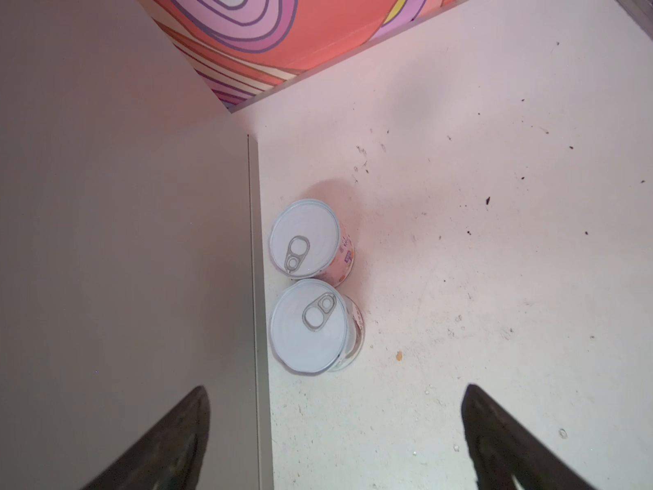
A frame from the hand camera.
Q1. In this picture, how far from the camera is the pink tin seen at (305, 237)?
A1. About 26.1 centimeters

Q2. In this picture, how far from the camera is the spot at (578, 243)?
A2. About 23.7 centimeters

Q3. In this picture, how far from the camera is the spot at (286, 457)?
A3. About 26.3 centimeters

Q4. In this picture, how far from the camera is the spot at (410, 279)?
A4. About 27.6 centimeters

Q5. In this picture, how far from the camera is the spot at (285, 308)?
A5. About 24.4 centimeters

